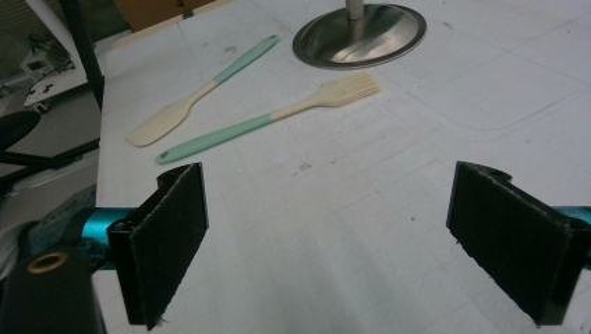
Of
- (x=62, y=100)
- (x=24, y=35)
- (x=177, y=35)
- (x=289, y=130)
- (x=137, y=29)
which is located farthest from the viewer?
(x=24, y=35)

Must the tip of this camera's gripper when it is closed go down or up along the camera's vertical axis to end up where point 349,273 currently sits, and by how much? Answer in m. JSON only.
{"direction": "down", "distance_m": 0.050}

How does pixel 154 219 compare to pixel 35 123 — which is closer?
pixel 154 219

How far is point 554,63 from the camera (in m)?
0.242

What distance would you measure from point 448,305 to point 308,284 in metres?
0.070

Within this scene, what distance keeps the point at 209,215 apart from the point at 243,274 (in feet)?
0.181

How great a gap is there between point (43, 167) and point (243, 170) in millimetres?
1570

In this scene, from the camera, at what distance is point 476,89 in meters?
0.241

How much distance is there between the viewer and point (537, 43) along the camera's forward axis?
0.264m

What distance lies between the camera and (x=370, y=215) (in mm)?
188

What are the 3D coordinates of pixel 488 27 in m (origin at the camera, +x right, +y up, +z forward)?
(0.192, 0.139, 0.298)

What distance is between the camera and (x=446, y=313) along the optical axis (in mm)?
143

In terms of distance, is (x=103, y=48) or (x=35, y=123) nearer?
(x=35, y=123)

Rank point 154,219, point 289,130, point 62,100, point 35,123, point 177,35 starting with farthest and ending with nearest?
point 62,100 > point 177,35 > point 35,123 > point 289,130 > point 154,219

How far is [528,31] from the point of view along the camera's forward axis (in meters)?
0.279

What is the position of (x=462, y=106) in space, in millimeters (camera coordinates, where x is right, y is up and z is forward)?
(129, 47, 232)

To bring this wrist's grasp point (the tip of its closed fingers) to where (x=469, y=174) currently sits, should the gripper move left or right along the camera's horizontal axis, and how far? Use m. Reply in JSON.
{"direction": "right", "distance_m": 0.042}

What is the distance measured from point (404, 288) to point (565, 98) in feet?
0.616

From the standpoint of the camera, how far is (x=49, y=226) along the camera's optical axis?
30.8cm

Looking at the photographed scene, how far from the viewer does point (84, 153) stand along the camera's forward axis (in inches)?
55.66

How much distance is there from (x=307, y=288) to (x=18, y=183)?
1.750m

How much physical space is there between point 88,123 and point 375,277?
1.859 meters

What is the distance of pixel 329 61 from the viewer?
1.018ft

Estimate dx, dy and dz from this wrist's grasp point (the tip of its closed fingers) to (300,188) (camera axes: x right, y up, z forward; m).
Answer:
(-0.005, -0.007, 0.101)

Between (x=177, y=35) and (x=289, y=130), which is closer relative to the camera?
(x=289, y=130)

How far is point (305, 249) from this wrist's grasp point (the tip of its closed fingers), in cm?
8.0

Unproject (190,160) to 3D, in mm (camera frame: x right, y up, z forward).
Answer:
(-89, 6, 257)
